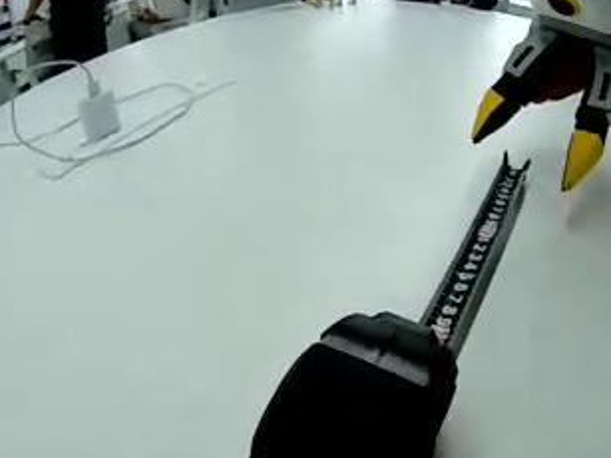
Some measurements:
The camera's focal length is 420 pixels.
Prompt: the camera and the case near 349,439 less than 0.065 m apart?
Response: Nope

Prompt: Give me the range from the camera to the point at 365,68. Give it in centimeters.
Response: ~62.6 cm

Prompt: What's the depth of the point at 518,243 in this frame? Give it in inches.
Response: ~10.7 in

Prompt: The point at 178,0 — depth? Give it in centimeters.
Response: ~259.3 cm

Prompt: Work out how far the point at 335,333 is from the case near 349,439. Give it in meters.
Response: ~0.031 m

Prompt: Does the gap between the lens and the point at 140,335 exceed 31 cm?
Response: Nope

